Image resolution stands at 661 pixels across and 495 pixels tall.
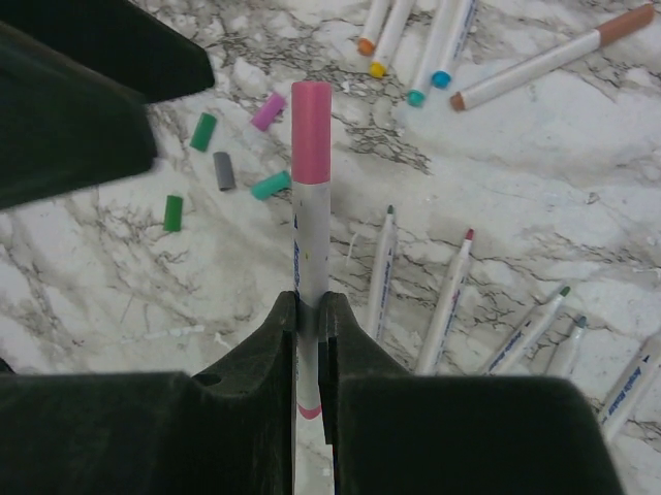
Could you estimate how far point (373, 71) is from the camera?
28.9 cm

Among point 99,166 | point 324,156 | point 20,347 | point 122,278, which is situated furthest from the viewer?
point 20,347

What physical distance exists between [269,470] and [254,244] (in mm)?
270

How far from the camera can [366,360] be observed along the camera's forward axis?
3.30 inches

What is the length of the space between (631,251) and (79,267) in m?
0.44

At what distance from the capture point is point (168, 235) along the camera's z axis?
1.145 feet

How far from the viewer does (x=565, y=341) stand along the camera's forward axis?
0.25 meters

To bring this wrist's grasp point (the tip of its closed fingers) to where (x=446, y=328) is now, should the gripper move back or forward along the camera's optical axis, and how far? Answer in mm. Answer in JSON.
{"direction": "forward", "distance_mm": 123}

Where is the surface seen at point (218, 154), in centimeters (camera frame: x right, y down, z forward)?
(-9.1, -7.6, 32.5)

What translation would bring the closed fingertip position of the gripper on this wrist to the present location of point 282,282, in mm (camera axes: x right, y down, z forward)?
(-32, 7, 167)

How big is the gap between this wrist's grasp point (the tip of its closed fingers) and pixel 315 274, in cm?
1.6

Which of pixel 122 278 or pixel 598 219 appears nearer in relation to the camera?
pixel 598 219

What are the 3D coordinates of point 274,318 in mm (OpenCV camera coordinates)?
(-16, 19, 113)

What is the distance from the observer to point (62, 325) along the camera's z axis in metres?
0.39

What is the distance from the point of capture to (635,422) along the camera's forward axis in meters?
0.24

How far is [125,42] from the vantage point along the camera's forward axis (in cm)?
13.4

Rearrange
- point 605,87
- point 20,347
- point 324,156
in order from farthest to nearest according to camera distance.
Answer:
1. point 20,347
2. point 605,87
3. point 324,156

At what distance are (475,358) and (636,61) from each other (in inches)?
8.33

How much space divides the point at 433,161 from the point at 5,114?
25.6 cm

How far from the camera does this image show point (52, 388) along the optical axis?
3.3 centimetres

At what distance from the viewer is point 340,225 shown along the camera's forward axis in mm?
303

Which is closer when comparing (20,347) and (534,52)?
(534,52)

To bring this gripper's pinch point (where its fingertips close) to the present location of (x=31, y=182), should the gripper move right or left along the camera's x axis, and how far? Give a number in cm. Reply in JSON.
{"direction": "left", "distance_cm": 4.2}

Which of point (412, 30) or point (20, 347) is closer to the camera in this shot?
point (412, 30)

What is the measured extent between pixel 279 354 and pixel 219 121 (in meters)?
0.29

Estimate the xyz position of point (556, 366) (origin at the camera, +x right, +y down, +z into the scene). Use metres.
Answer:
(0.140, 0.074, 0.253)

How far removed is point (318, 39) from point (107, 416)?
329 millimetres
